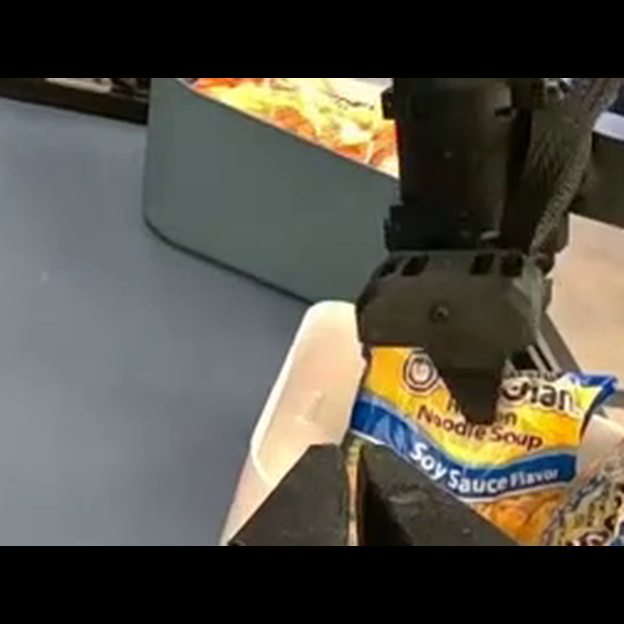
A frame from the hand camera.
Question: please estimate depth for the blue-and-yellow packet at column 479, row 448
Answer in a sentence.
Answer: As far as I can tell, the blue-and-yellow packet at column 479, row 448 is 392 millimetres from the camera.

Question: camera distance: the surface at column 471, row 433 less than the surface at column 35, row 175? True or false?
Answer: true

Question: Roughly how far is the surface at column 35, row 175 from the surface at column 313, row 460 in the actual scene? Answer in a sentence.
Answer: The distance from the surface at column 35, row 175 to the surface at column 313, row 460 is 497 millimetres.

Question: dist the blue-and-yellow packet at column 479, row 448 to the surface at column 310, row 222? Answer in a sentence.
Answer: As the crow flies, the blue-and-yellow packet at column 479, row 448 to the surface at column 310, row 222 is 177 millimetres.

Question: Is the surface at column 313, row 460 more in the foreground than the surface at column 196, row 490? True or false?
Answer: true

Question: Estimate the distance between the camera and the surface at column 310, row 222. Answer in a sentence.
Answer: The depth at the surface at column 310, row 222 is 493 millimetres.

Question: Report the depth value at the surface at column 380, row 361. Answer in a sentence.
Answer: In this image, the depth of the surface at column 380, row 361 is roughly 392 millimetres.

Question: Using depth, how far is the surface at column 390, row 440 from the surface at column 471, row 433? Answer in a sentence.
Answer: Measured in 3D, the distance from the surface at column 390, row 440 to the surface at column 471, row 433 is 41 millimetres.

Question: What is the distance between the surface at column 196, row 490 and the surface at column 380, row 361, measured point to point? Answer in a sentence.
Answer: The real-world distance between the surface at column 196, row 490 and the surface at column 380, row 361 is approximately 112 millimetres.

